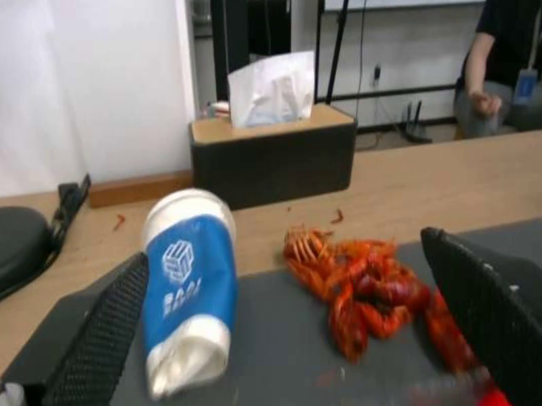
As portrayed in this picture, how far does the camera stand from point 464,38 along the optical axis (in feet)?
9.284

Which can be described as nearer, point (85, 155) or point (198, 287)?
point (198, 287)

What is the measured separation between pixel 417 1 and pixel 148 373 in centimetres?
270.4

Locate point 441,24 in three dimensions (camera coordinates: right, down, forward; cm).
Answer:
(135.3, -106.6, 275.0)

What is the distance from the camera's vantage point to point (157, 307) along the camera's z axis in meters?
0.283

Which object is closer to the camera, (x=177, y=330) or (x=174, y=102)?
(x=177, y=330)

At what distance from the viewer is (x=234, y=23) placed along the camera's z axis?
625mm

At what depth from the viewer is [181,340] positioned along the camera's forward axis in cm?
26.0

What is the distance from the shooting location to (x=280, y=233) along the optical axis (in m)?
0.451

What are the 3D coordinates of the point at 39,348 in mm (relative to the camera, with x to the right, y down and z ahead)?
(-54, 25, 73)

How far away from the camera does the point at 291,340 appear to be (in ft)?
1.044

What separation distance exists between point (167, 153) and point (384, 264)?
0.317 m

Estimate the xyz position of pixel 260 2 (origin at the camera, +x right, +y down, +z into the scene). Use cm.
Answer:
(-7.9, -103.7, 232.5)

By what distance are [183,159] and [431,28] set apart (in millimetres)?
2837

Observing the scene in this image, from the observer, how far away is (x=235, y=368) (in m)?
0.295

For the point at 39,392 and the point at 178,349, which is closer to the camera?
the point at 39,392

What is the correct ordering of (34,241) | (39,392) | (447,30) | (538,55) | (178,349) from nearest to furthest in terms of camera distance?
(39,392) < (178,349) < (34,241) < (538,55) < (447,30)

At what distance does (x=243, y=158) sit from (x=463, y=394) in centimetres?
32.3

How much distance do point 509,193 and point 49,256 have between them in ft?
2.156

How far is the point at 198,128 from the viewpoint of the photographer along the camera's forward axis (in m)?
0.497

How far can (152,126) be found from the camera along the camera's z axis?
46.3cm

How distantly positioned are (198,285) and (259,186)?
0.225 m

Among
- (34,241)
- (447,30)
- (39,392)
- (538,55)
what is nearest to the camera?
(39,392)
